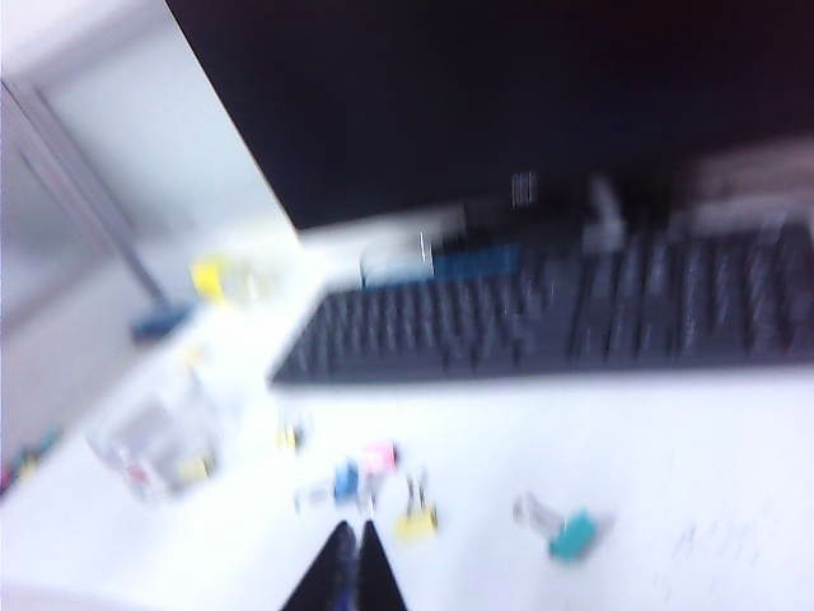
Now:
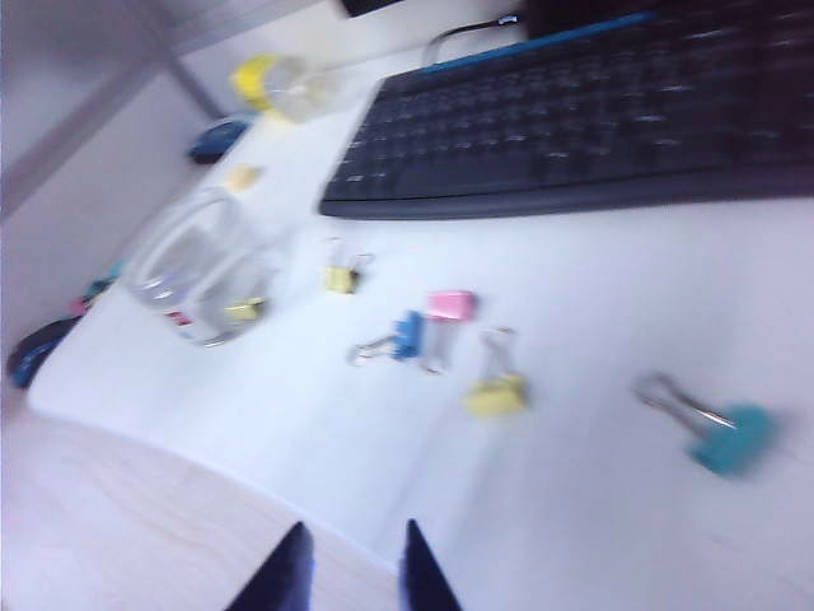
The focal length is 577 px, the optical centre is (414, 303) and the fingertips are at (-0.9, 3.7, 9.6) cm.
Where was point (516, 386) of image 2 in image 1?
[429, 516]
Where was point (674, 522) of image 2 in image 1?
[538, 599]
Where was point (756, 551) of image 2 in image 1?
out of view
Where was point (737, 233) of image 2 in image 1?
[573, 401]
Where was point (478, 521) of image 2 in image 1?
out of view
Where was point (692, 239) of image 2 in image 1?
[546, 406]
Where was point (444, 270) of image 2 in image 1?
[373, 429]
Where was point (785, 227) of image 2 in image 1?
[602, 397]
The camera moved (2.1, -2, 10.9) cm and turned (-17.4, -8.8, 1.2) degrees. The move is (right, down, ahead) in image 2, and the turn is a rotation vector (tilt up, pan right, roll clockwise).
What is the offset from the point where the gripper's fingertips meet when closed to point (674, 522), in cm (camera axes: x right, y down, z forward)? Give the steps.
Match in image 1: (538, 599)
Lens distortion: small
With the camera's turn undone = (538, 599) rotated by (17.4, 8.8, -1.2) degrees = (622, 407)
Shift in y = 407 - 522 = -115 px
Pixels from centre = 407 - 303 = 104 px
Depth = (focal length * move down - pixels from centre * move ahead) / shift = (577 * (-2) - 104 * 10.9) / (-115) = (-1154 - 1133.6) / (-115) = -2287.6 / (-115) = 19.9 cm
Right of the camera = (x - centre x) * depth / focal length = (674 - 414) * 19.9 / 577 = 9.0 cm
Down from the camera = (y - centre y) * depth / focal length = (522 - 303) * 19.9 / 577 = 7.6 cm
Offset = (right, down, depth) - fingertips = (9.0, 7.6, 19.9) - (-0.9, 3.7, 9.6) = (9.9, 3.9, 10.3) cm
Between the fingers? no
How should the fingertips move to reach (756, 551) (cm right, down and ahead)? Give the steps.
Match in image 1: out of view, so can't triangulate
Estimated depth ≈ 18.0 cm
Right of the camera = (x - centre x) * depth / focal length = (756 - 414) * 18.0 / 577 = 10.7 cm
Down from the camera = (y - centre y) * depth / focal length = (551 - 303) * 18.0 / 577 = 7.7 cm
Offset = (right, down, depth) - fingertips = (10.7, 7.7, 18.0) - (-0.9, 3.7, 9.6) = (11.6, 4.0, 8.4) cm
Between the fingers? no
